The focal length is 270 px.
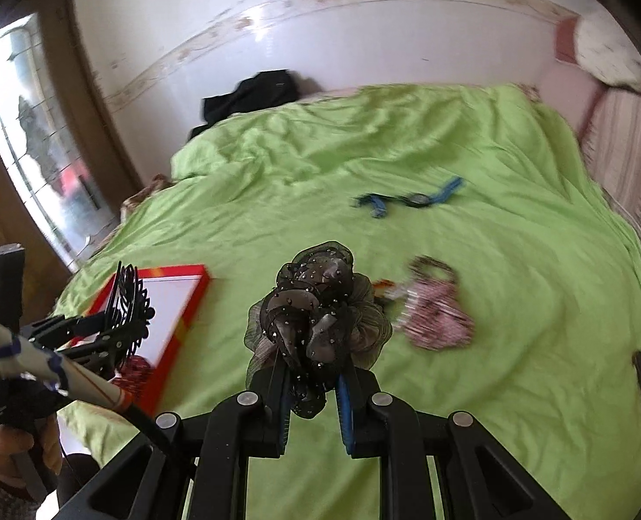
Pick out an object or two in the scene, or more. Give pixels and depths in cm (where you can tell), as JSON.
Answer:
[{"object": "clip", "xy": [128, 300], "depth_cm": 20.1}, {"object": "blue-strapped watch", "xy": [415, 200], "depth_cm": 46.7}, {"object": "pillow", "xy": [610, 53]}, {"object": "grey-brown sequined scrunchie", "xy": [319, 309], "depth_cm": 10.7}]

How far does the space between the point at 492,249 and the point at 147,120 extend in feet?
4.652

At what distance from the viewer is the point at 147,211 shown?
0.680 m

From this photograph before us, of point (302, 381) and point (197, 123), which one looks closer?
point (302, 381)

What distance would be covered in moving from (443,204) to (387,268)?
0.641ft

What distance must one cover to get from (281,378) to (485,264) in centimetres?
33.8

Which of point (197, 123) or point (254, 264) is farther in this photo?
point (197, 123)

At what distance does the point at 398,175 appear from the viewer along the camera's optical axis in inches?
20.29

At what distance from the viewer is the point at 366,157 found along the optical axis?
545 millimetres

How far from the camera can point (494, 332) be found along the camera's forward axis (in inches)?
9.72

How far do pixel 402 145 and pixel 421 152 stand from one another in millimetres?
46

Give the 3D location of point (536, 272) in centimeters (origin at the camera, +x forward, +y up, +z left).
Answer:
(28.1, -1.0, -30.2)

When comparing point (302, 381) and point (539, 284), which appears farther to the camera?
point (539, 284)

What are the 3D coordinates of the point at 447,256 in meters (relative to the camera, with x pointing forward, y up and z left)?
(0.353, 0.008, -0.182)

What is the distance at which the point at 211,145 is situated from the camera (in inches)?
26.56

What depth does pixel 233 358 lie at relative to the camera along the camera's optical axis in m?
0.296

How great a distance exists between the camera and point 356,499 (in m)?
0.152

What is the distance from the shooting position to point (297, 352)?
9.7cm
